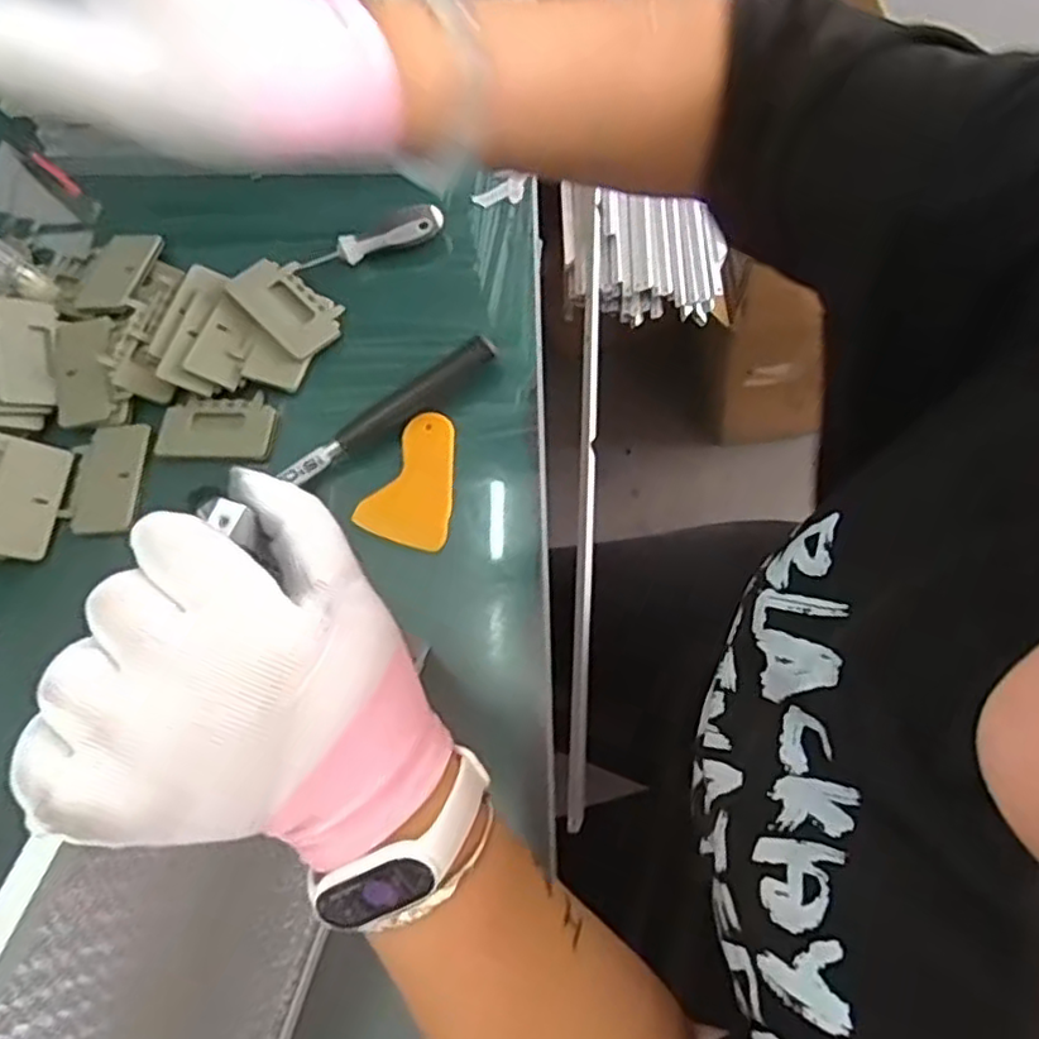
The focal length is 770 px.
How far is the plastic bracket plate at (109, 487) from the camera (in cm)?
57.7
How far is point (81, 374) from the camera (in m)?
0.592
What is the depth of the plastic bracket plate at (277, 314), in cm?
61.7
